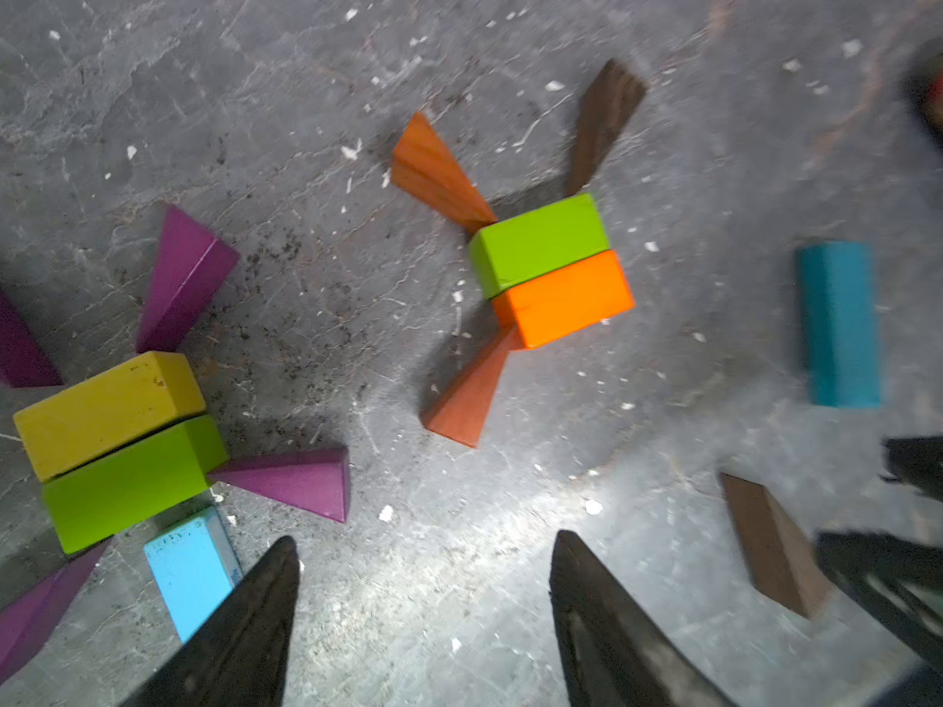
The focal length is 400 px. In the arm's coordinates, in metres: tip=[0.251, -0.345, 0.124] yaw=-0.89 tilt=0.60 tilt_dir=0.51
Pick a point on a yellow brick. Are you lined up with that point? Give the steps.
Yellow brick: pixel (108, 412)
Spot straight below the gripper: (399, 469)
Offset right in the image ≈ -0.124 m
Offset up in the image ≈ 0.030 m
Image right, in the arm's axes = (cos(yaw), sin(yaw)) = (cos(-0.89), sin(-0.89)) = (0.629, -0.777)
Image up, in the arm's axes = (-sin(yaw), cos(yaw)) = (0.777, 0.629)
Move = offset right * image right + offset up * image up = -0.124 * (0.629, -0.777) + 0.030 * (0.777, 0.629) = (-0.055, 0.115) m
Target = tip + move = (0.251, -0.345) + (-0.055, 0.115) = (0.196, -0.230) m
Length of the move = sqrt((-0.055)^2 + 0.115^2) = 0.127 m
Lined up (within 0.02 m)? 0.127 >= 0.02, so no
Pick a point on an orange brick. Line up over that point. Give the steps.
Orange brick: pixel (566, 296)
Spot straight below the gripper: (399, 469)
Offset right in the image ≈ 0.078 m
Offset up in the image ≈ 0.080 m
Image right, in the arm's axes = (cos(yaw), sin(yaw)) = (cos(-0.89), sin(-0.89)) = (0.629, -0.777)
Image up, in the arm's axes = (-sin(yaw), cos(yaw)) = (0.777, 0.629)
Move = offset right * image right + offset up * image up = 0.078 * (0.629, -0.777) + 0.080 * (0.777, 0.629) = (0.111, -0.010) m
Target = tip + move = (0.251, -0.345) + (0.111, -0.010) = (0.362, -0.355) m
Length of the move = sqrt(0.111^2 + (-0.010)^2) = 0.111 m
Lined up already (within 0.02 m)? 0.111 >= 0.02, so no
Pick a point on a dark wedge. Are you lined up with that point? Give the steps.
Dark wedge: pixel (604, 116)
Spot straight below the gripper: (399, 469)
Offset right in the image ≈ 0.101 m
Offset up in the image ≈ 0.168 m
Image right, in the arm's axes = (cos(yaw), sin(yaw)) = (cos(-0.89), sin(-0.89)) = (0.629, -0.777)
Image up, in the arm's axes = (-sin(yaw), cos(yaw)) = (0.777, 0.629)
Move = offset right * image right + offset up * image up = 0.101 * (0.629, -0.777) + 0.168 * (0.777, 0.629) = (0.194, 0.027) m
Target = tip + move = (0.251, -0.345) + (0.194, 0.027) = (0.445, -0.318) m
Length of the move = sqrt(0.194^2 + 0.027^2) = 0.196 m
Lined up (within 0.02 m)? 0.196 >= 0.02, so no
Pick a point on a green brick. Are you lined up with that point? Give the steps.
Green brick: pixel (540, 241)
Spot straight below the gripper: (399, 469)
Offset right in the image ≈ 0.066 m
Offset up in the image ≈ 0.105 m
Image right, in the arm's axes = (cos(yaw), sin(yaw)) = (cos(-0.89), sin(-0.89)) = (0.629, -0.777)
Image up, in the arm's axes = (-sin(yaw), cos(yaw)) = (0.777, 0.629)
Move = offset right * image right + offset up * image up = 0.066 * (0.629, -0.777) + 0.105 * (0.777, 0.629) = (0.123, 0.015) m
Target = tip + move = (0.251, -0.345) + (0.123, 0.015) = (0.374, -0.330) m
Length of the move = sqrt(0.123^2 + 0.015^2) = 0.124 m
Lined up (within 0.02 m)? 0.124 >= 0.02, so no
